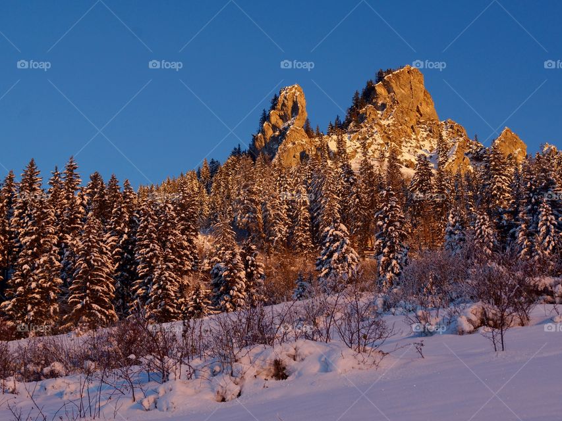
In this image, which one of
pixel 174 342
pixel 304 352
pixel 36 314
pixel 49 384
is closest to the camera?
pixel 304 352

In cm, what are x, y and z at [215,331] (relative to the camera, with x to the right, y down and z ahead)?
(-165, 305, 1207)

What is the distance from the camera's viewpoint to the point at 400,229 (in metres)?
43.3

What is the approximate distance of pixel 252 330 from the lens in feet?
31.9

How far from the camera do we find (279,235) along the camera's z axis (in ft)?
231

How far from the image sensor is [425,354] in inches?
301

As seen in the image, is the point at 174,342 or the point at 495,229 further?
the point at 495,229

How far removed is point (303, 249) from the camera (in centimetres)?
6767

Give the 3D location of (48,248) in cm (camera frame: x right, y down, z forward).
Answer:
(-2131, 353, 4419)

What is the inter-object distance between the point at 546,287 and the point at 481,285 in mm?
2647

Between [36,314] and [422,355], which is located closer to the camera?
[422,355]

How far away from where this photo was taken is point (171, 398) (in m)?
6.85

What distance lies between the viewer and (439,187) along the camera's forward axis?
70.6 m

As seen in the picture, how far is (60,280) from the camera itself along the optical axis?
41300 mm

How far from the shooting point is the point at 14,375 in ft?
34.6

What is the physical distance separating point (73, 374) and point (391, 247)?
3497cm

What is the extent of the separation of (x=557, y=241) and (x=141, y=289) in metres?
36.2

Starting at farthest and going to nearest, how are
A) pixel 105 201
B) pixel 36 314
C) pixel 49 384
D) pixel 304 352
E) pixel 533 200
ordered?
pixel 105 201, pixel 533 200, pixel 36 314, pixel 49 384, pixel 304 352

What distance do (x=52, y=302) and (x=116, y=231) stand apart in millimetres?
10152

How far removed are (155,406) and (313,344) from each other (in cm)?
264

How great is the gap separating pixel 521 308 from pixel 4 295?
5078 cm

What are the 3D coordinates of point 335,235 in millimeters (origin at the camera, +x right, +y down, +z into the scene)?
(5013, 2327, 43994)

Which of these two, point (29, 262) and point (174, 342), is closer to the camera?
point (174, 342)
